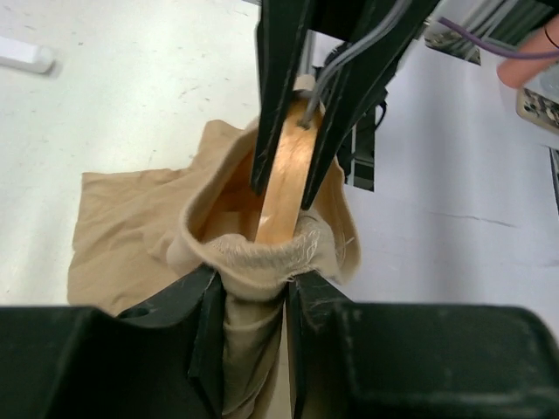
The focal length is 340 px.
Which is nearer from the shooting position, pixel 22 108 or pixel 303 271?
pixel 303 271

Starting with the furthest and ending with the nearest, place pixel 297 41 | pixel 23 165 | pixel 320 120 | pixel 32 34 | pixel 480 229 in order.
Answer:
pixel 480 229
pixel 32 34
pixel 23 165
pixel 320 120
pixel 297 41

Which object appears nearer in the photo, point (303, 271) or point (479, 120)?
point (303, 271)

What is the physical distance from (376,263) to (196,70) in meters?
0.396

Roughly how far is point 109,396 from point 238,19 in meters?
0.649

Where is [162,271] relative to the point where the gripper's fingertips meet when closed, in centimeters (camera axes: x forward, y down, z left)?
(25.9, 5.4, 12.6)

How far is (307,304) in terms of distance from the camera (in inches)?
3.21

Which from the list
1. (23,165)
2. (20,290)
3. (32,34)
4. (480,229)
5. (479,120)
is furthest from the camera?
(479,120)

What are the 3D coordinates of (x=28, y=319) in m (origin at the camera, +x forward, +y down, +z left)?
(0.035, 0.011, 0.025)

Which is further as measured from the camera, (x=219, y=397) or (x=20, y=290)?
(x=20, y=290)

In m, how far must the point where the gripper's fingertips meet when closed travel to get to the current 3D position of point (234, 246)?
0.039

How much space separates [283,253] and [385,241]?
42.7 cm

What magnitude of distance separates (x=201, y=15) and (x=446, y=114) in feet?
1.546

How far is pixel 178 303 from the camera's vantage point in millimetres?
84

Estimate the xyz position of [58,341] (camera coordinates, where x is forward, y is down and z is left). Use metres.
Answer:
(0.034, 0.013, 0.022)

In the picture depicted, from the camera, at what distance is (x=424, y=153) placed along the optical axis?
0.588 m

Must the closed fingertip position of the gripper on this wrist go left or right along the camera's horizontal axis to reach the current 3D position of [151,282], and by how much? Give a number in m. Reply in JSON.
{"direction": "left", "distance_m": 0.139}

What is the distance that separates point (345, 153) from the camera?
541 millimetres

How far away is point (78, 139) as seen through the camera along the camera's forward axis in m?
0.442

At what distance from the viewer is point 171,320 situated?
68 mm

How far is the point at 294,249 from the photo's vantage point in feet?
0.375

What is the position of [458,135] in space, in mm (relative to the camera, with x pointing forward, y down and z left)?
(621, -141, -338)

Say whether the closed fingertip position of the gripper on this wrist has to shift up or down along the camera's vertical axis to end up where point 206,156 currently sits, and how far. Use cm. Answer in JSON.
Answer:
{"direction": "up", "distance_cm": 9.0}

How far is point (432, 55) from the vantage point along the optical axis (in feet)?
2.232

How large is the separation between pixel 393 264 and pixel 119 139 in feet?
1.374

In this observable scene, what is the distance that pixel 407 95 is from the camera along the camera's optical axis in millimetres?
624

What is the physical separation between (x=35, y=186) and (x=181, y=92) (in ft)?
0.760
